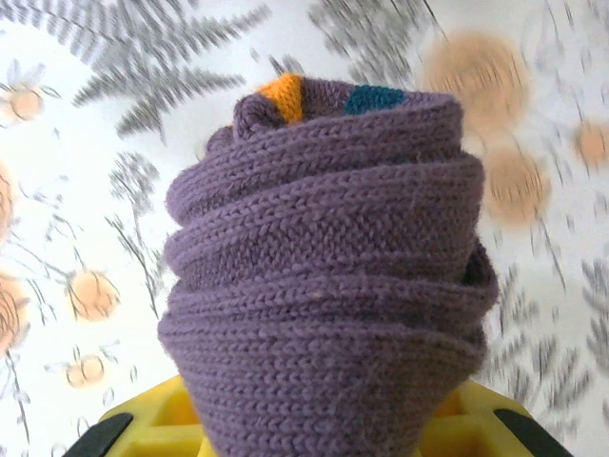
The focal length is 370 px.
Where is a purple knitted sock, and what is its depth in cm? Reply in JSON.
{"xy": [335, 290], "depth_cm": 4.6}
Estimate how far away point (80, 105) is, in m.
0.13
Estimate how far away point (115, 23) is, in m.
0.14
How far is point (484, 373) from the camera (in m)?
0.14
